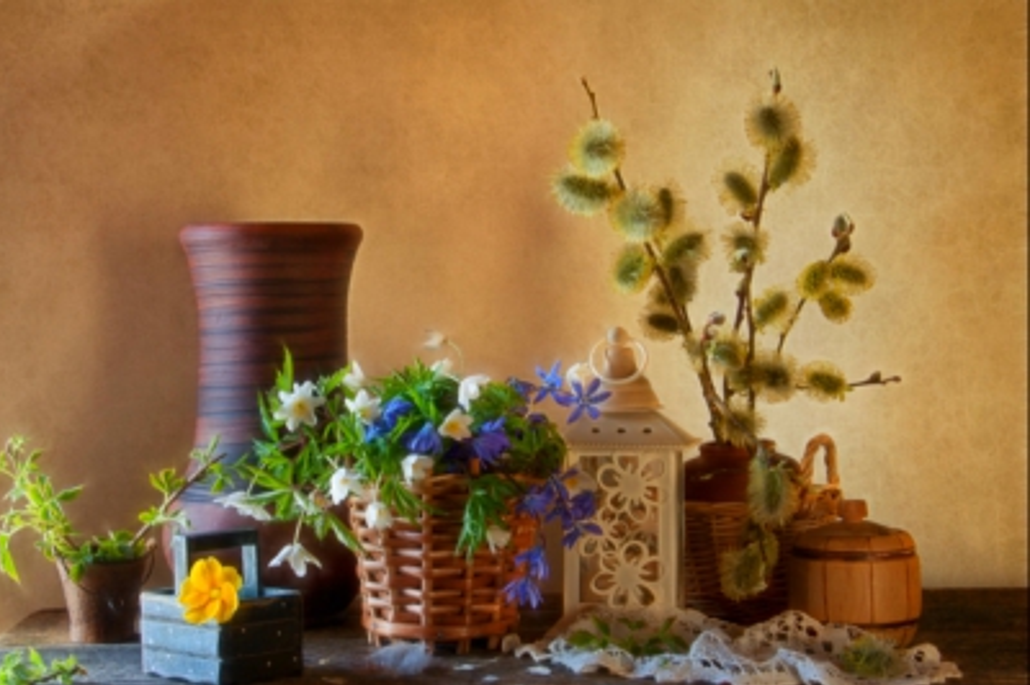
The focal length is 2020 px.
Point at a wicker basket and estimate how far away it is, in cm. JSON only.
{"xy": [730, 536], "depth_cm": 137.3}
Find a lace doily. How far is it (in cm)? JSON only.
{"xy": [732, 650], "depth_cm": 128.6}
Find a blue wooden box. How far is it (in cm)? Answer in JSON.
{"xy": [222, 642], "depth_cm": 124.3}
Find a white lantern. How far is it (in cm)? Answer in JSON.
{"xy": [627, 487], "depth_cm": 135.9}
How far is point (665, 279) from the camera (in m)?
1.38
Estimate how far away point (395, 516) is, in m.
1.29
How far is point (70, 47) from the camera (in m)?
1.49
